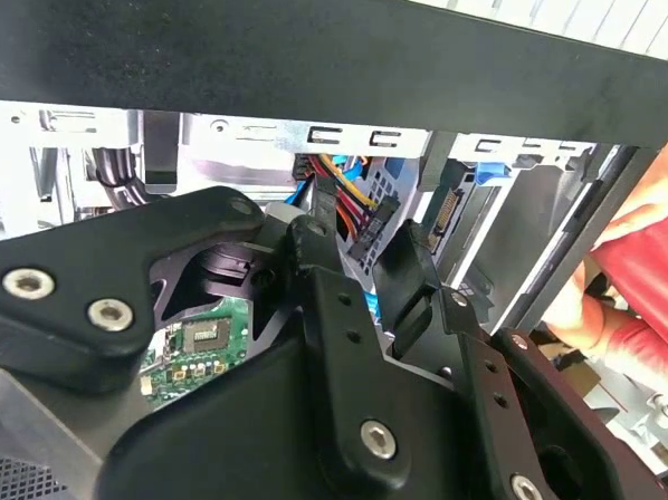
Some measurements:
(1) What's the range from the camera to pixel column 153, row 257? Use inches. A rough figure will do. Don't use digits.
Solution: three inches
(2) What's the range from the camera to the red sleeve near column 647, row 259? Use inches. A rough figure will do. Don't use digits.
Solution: twenty-eight inches
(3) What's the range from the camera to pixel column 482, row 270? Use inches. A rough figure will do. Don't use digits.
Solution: twelve inches
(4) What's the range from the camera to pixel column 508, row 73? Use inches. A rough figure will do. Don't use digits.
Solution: six inches
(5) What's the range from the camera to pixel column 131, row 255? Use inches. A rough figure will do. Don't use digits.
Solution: three inches
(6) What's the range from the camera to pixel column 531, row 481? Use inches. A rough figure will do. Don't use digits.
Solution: three inches
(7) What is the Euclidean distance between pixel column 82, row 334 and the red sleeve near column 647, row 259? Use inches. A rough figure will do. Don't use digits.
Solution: thirty-three inches
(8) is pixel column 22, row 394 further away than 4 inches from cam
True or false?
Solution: false
